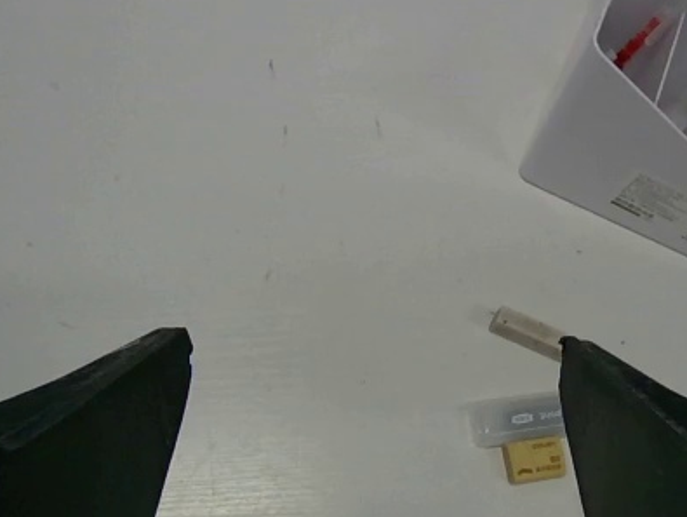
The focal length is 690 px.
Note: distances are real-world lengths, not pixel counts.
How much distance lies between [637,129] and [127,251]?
0.31 metres

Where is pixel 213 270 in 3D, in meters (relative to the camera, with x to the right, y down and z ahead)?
(-0.078, 0.008, 0.420)

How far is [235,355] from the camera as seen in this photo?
39.9 centimetres

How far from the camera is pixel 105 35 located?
484 mm

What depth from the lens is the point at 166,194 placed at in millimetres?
439

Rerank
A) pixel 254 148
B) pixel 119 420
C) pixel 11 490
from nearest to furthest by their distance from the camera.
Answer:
pixel 11 490 → pixel 119 420 → pixel 254 148

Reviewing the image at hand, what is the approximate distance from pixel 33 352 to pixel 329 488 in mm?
180

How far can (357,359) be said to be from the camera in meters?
0.40

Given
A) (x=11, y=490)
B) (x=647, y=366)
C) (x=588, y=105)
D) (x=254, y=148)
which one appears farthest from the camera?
(x=254, y=148)

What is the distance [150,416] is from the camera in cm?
13.2

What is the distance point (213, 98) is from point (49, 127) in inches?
4.10

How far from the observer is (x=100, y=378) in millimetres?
115

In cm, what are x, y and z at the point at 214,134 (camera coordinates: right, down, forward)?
(-8.4, -8.1, 46.0)

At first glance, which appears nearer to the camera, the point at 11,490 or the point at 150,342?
the point at 11,490

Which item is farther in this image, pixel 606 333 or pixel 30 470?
pixel 606 333

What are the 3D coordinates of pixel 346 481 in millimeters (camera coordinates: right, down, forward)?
(2, 123, 375)

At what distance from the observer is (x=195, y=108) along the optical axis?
0.47 meters

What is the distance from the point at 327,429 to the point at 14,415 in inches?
11.78

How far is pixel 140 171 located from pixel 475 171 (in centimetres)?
22.1

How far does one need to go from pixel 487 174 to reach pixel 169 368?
362 mm

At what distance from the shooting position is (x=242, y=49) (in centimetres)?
49.2

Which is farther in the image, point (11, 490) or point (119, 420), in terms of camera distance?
point (119, 420)

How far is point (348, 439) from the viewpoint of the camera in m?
0.38
